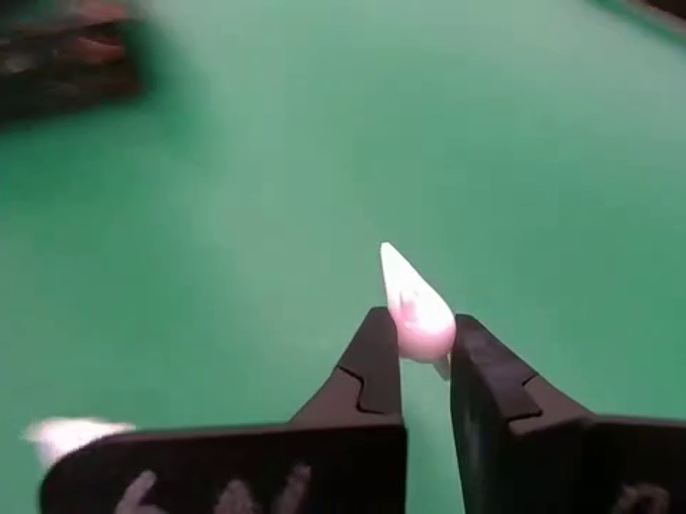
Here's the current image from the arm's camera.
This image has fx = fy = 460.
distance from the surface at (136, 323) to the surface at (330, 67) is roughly 6.9 inches
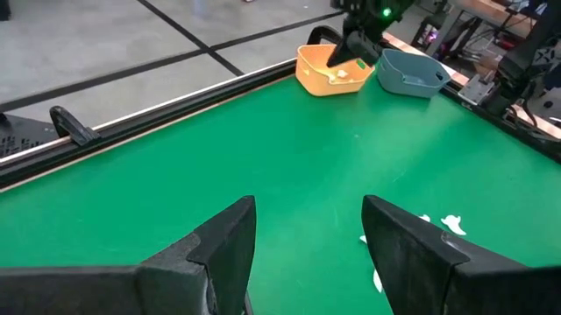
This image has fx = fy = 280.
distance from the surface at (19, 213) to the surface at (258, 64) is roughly 82.2 inches
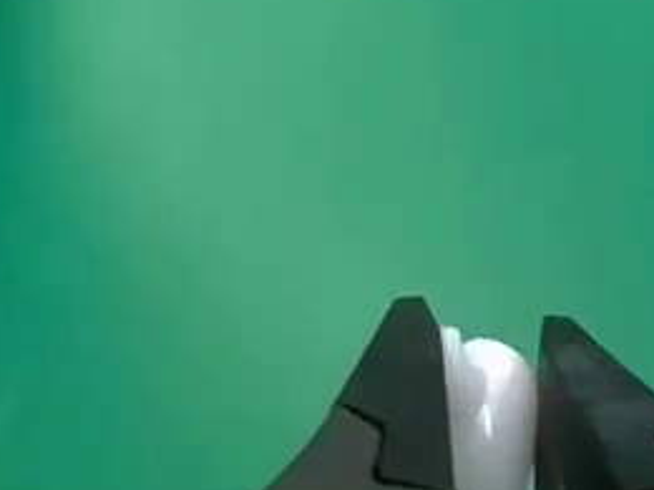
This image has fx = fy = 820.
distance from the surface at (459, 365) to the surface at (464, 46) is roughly 5.4 inches
